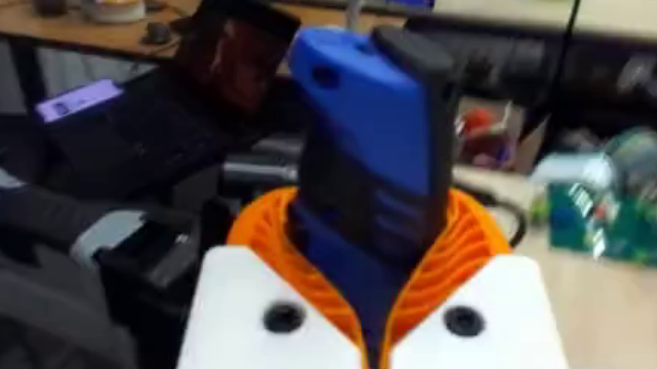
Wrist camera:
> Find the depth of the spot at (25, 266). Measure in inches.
17.1
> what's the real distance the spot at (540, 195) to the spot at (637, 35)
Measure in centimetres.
132.8
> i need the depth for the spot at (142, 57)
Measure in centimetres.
145.3
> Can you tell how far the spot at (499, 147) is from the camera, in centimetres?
127.5
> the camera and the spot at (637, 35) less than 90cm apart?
no
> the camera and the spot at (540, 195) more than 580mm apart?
yes
